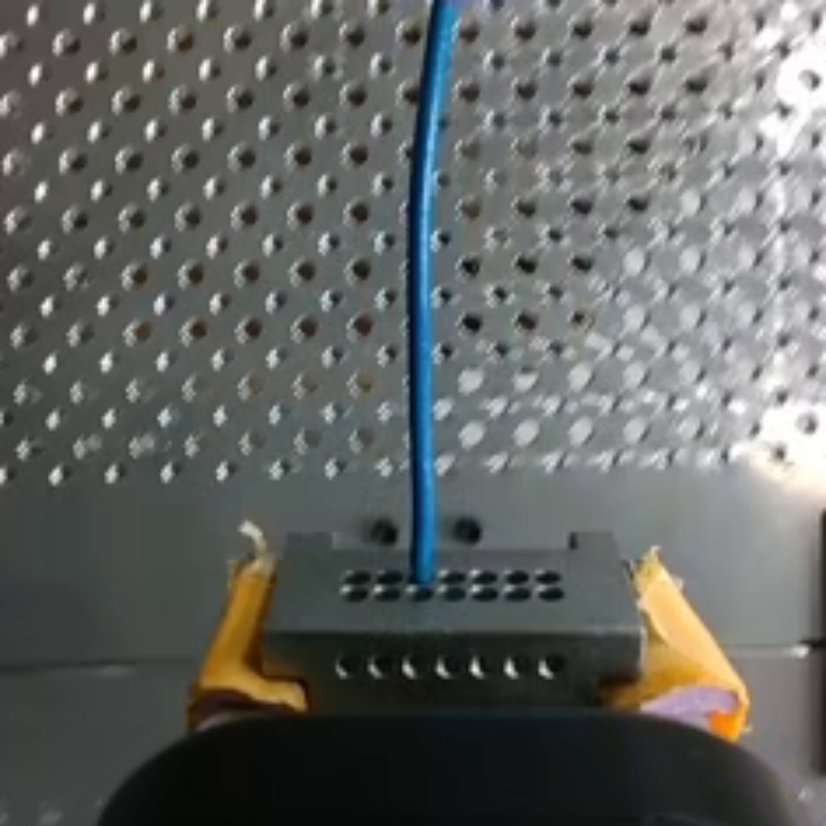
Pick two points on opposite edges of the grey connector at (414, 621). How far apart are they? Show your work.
Real span ≈ 4.3 cm
Edge pixels: (267, 621), (638, 621)
Span in pixels = 638 - 267 = 371 px
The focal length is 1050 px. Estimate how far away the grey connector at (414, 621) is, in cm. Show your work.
Depth = focal length · real span / span in pixels = 1050 · 4.3 / 371 = 12.2 cm
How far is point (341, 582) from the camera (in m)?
0.129
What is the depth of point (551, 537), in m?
0.384
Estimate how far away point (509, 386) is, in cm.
38.0
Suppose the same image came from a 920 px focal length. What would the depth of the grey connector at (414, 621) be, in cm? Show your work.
Depth = focal length · real span / span in pixels = 920 · 4.3 / 371 = 10.7 cm
